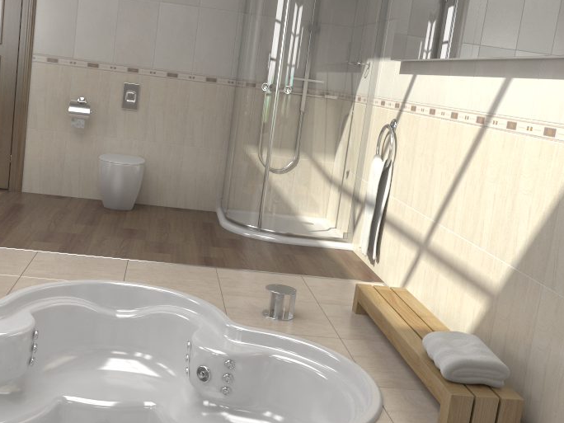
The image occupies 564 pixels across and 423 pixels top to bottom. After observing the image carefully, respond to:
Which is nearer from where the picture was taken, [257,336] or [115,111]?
[257,336]

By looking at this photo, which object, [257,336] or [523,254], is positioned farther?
[257,336]

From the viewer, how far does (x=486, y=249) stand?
3117mm

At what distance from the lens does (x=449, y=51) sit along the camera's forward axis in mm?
3509

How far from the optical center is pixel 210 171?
579 cm

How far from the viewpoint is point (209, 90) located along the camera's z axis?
566cm

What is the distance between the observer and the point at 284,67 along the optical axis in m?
4.90

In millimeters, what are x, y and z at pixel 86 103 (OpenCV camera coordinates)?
(-1500, -831, 5537)

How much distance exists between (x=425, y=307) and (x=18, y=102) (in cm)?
355

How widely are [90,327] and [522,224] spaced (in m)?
2.04

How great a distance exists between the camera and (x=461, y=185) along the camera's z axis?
3434 mm

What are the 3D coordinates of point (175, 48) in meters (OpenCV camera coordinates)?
(-0.82, -1.26, 5.56)

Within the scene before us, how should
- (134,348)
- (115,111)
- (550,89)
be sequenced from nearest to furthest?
1. (550,89)
2. (134,348)
3. (115,111)

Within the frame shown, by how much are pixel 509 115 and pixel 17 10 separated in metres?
3.88

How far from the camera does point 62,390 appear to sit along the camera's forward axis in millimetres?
3277

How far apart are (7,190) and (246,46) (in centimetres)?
216

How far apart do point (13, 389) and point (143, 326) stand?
69cm

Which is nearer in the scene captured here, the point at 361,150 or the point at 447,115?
the point at 447,115

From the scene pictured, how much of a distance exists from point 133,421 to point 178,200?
2.73 meters

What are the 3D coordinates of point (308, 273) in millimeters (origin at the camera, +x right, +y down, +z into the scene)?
(157, 366, 4357)

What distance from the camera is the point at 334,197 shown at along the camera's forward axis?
16.7ft

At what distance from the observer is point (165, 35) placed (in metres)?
5.53

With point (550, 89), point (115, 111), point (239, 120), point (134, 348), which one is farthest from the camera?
point (115, 111)
